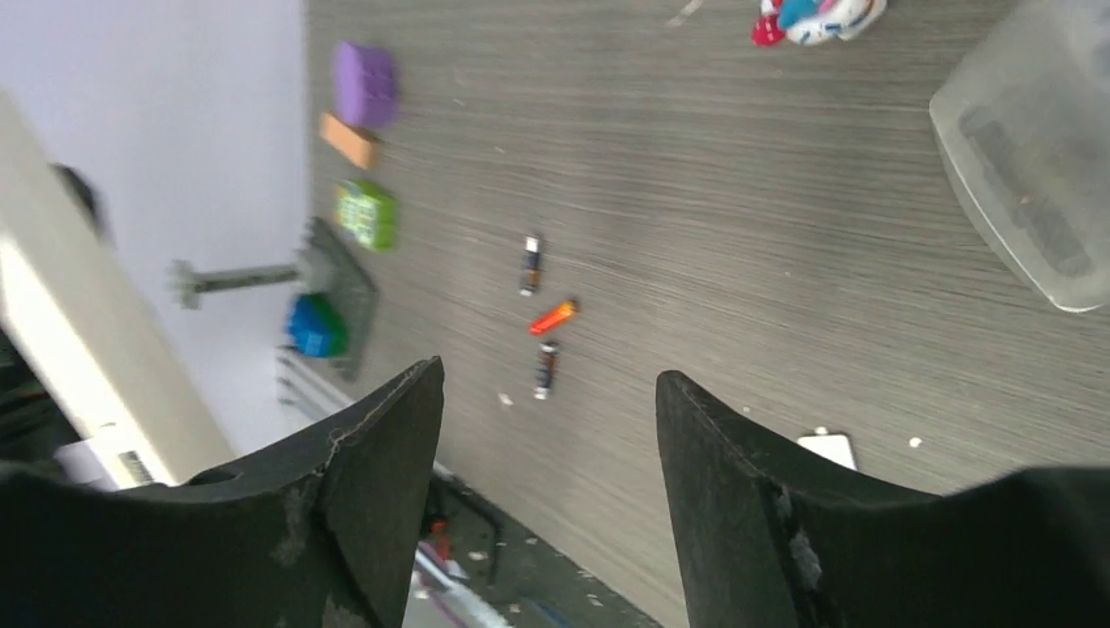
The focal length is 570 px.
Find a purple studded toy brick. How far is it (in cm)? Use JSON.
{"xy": [360, 72], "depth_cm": 44.8}
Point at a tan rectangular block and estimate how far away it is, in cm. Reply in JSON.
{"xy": [340, 136], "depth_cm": 51.6}
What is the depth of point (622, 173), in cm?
33.9
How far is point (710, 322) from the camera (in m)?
0.317
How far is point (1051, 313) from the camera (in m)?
0.219
